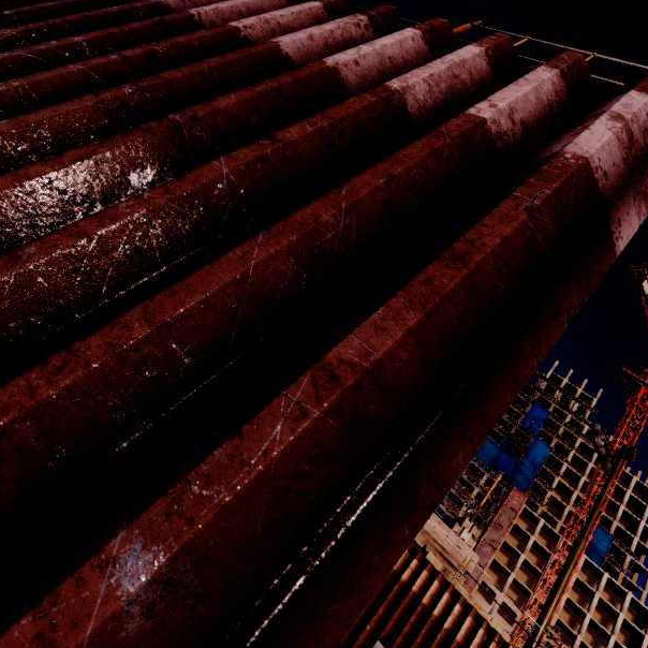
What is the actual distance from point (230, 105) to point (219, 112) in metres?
0.07

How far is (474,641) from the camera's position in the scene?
40.4 feet

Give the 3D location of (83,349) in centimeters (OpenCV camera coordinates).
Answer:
(-63, 7, 92)

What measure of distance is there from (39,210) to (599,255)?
2338 mm

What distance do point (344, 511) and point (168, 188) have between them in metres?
1.27

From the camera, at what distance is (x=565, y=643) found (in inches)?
2313

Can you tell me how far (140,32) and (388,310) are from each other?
298cm

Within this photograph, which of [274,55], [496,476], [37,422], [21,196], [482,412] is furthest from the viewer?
[496,476]

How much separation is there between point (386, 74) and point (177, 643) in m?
2.84

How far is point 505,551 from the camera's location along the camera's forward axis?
218ft

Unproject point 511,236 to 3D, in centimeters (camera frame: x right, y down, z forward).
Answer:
(65, -30, 117)

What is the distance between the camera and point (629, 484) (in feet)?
240

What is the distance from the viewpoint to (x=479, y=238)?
1.14 meters

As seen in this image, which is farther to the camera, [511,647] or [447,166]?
[511,647]

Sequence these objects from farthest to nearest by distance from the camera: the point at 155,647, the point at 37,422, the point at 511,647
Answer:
1. the point at 511,647
2. the point at 37,422
3. the point at 155,647

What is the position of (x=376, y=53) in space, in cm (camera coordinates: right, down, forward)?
(34, -175, 222)

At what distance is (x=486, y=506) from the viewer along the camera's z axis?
2801 inches

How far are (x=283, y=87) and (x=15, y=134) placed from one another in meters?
1.32

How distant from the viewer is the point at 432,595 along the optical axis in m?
13.2

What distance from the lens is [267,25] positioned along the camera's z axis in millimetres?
2608

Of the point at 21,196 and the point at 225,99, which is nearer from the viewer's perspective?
the point at 21,196

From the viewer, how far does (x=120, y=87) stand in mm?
1883

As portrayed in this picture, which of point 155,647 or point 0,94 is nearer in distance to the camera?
point 155,647
